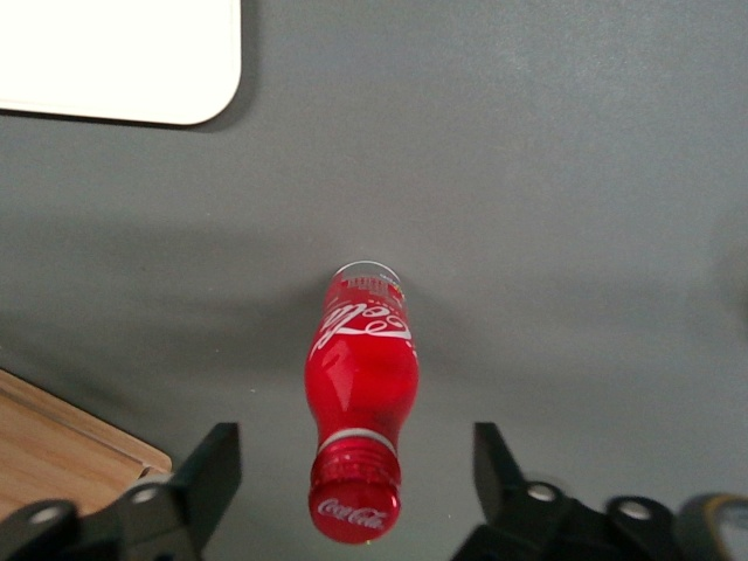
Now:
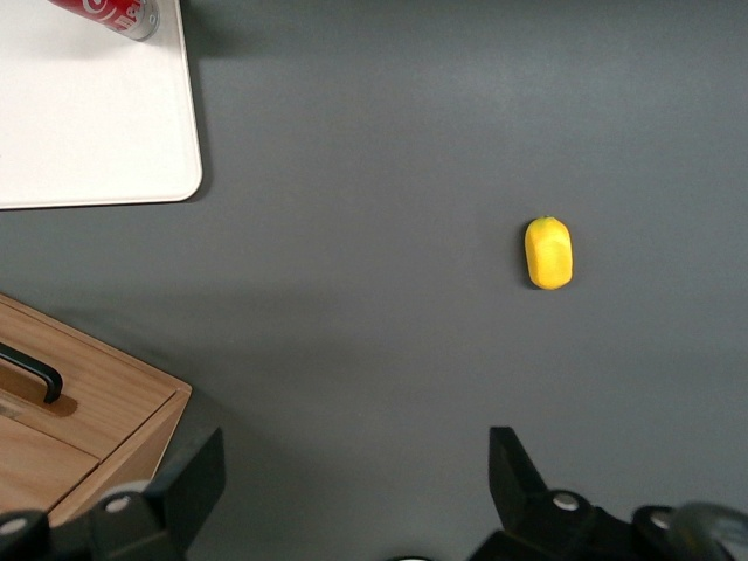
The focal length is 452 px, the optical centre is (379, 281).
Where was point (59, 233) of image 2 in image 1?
out of view
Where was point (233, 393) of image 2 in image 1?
[243, 471]
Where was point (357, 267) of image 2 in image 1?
[497, 285]
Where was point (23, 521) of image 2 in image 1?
on the gripper
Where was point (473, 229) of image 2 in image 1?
[704, 243]
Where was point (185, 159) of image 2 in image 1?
[208, 41]
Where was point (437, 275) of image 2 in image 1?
[626, 312]
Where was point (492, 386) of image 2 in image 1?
[660, 485]
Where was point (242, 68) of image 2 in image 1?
out of view
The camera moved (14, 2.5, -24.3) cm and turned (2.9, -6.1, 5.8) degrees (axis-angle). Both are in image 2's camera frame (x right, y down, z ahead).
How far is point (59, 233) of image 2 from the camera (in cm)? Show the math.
In image 1: out of view, so can't triangulate
Estimated depth ≈ 54.5 cm
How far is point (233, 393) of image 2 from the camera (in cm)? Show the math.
In image 1: (243, 471)
Lens distortion: small
Without the rotation = (243, 471) rotated by (-2.9, 6.1, -5.8) degrees = (312, 504)
Parallax in y = 504 − 393 = 111 px
Pixels from centre = 504 − 281 = 223 px
Depth = (focal length × move down − pixels from centre × move ahead) / parallax = (452 × 2.5 − 223 × (-24.3)) / 111 = (1130 − (-5418.9)) / 111 = 6548.9 / 111 = 59.0 cm
